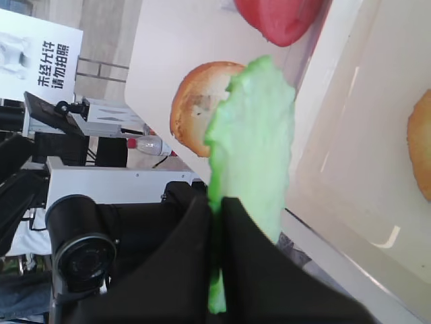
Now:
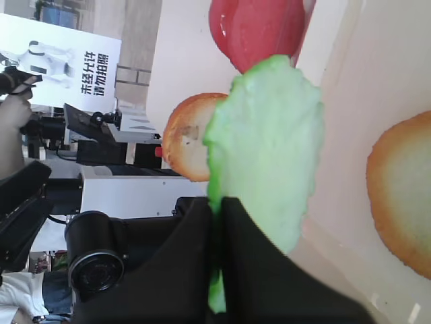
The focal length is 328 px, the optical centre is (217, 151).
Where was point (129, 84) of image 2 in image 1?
[90, 77]
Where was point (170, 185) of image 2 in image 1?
[145, 177]
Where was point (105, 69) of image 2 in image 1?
[65, 60]
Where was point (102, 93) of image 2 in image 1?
[61, 86]
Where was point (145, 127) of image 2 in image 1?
[114, 119]
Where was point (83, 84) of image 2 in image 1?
[40, 76]
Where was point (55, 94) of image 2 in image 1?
[9, 85]
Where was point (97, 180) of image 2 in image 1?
[67, 170]
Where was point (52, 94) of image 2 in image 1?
[6, 84]
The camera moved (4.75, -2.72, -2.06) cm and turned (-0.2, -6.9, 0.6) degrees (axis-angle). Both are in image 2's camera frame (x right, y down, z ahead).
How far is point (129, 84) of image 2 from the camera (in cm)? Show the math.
Same point in image 1: (90, 77)
Lens distortion: small
Without the rotation = (90, 77) rotated by (0.2, 6.9, -0.6) degrees = (133, 80)
Shift in x = 133 - 129 = 4 px, too small to triangulate
Estimated depth ~ 313.5 cm
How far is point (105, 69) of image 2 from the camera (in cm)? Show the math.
Same point in image 1: (65, 60)
Lens distortion: small
Without the rotation = (65, 60) rotated by (0.2, 6.9, -0.6) degrees = (110, 64)
Shift in x = 110 - 105 = 5 px, too small to triangulate
Estimated depth ~ 274.1 cm
